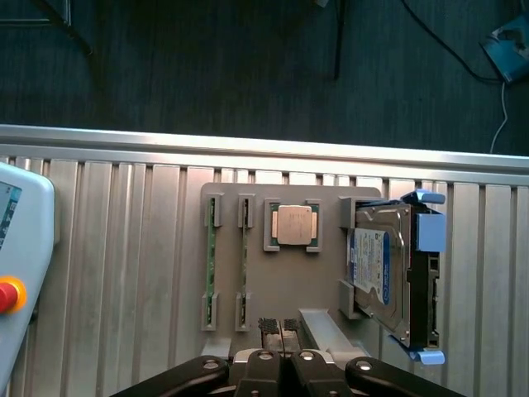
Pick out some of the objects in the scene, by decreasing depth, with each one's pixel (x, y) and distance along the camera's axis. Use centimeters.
- blue box: [507, 47]; 134.0 cm
- CPU processor chip: [292, 225]; 36.0 cm
- hard disk drive: [393, 279]; 24.8 cm

